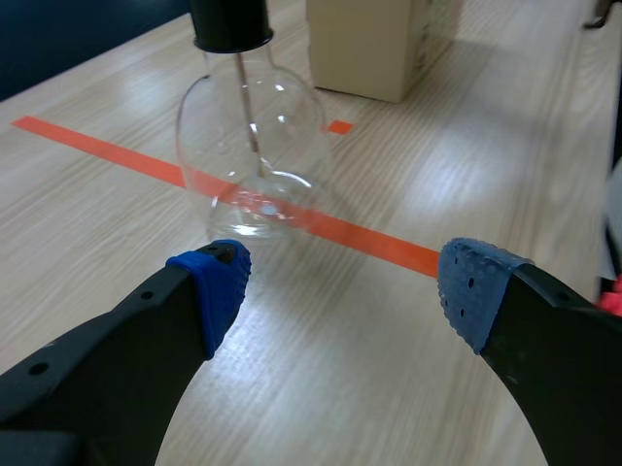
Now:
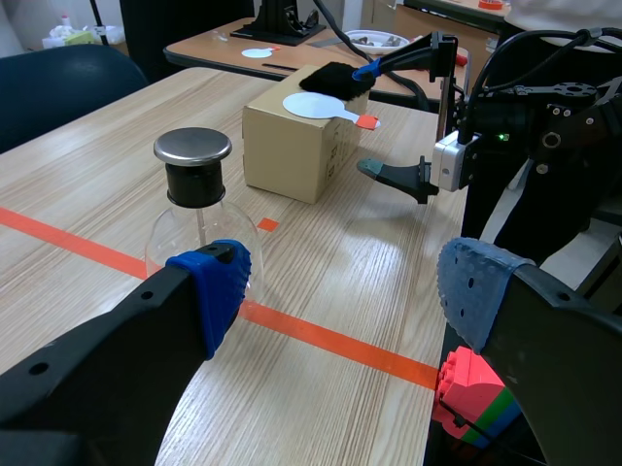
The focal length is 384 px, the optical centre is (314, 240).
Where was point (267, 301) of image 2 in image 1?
[338, 212]
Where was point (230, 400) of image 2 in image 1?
[286, 330]
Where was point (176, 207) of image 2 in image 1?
[205, 55]
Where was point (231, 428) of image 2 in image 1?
[286, 366]
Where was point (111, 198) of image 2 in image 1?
[160, 109]
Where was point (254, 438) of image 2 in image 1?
[316, 381]
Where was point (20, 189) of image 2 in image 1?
[71, 106]
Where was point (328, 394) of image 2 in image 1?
[424, 330]
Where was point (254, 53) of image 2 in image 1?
out of view
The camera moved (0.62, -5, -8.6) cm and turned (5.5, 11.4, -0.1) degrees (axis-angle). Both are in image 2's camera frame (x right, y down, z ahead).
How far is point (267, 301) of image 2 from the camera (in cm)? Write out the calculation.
Match in image 1: (338, 212)
Lens distortion: small
Without the rotation = (338, 212) rotated by (-5.5, -11.4, 0.1) degrees = (261, 249)
Parallax in y = 249 - 301 = -52 px
Pixels from centre = 249 - 240 = 9 px
Depth = (focal length * move down - pixels from centre * move ahead) / parallax = (384 * (-5) - 9 * (-8.6)) / (-52) = (-1920 - (-77.4)) / (-52) = -1842.6 / (-52) = 35.4 cm
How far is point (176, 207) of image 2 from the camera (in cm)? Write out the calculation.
Match in image 1: (205, 55)
Lens distortion: small
Without the rotation = (205, 55) rotated by (-5.5, -11.4, 0.1) degrees = (123, 86)
Parallax in y = 86 - 207 = -121 px
Pixels from centre = 86 - 240 = -154 px
Depth = (focal length * move down - pixels from centre * move ahead) / parallax = (384 * (-5) - (-154) * (-8.6)) / (-121) = (-1920 - 1324.4) / (-121) = -3244.4 / (-121) = 26.8 cm
